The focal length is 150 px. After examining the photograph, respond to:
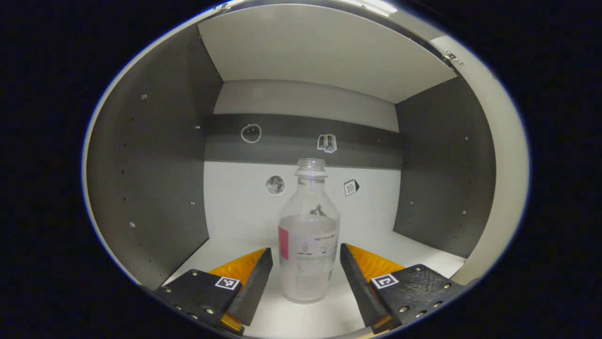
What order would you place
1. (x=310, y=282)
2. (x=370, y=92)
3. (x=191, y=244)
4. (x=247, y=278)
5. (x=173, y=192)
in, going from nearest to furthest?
(x=247, y=278) → (x=310, y=282) → (x=173, y=192) → (x=191, y=244) → (x=370, y=92)

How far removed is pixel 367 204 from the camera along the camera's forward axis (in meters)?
0.352

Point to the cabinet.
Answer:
(155, 155)

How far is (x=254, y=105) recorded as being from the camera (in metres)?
0.299

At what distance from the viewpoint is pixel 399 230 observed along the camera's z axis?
1.139 feet

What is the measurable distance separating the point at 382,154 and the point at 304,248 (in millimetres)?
346

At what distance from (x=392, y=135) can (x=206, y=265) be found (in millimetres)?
567

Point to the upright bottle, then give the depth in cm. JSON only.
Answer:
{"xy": [308, 240], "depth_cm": 12.1}

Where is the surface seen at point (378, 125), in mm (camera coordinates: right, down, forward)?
(212, -144, 359)

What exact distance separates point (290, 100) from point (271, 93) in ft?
0.165

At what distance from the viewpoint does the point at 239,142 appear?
29.4cm

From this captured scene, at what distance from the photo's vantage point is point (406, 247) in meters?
0.257

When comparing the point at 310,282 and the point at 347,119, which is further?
the point at 347,119

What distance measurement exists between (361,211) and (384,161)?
16.2 centimetres

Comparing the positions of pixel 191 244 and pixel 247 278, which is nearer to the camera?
pixel 247 278

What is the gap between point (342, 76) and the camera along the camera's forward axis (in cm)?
28.8

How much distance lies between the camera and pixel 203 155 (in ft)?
0.885

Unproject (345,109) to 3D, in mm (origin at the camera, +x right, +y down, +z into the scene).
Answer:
(111, -180, 340)

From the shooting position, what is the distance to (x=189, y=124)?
0.643 feet
